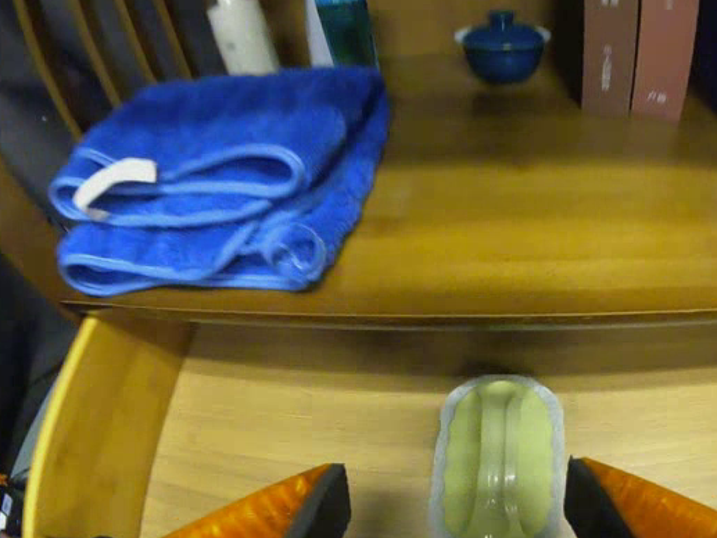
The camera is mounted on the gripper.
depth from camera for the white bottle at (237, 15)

31.5 cm.

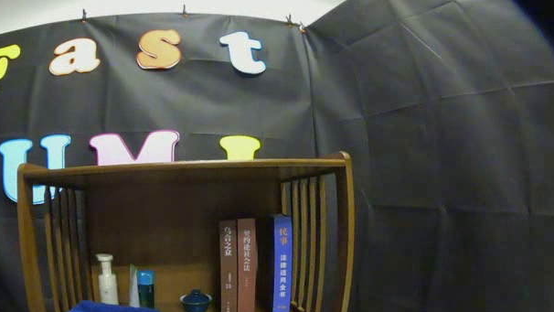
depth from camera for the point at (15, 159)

83.2 cm.

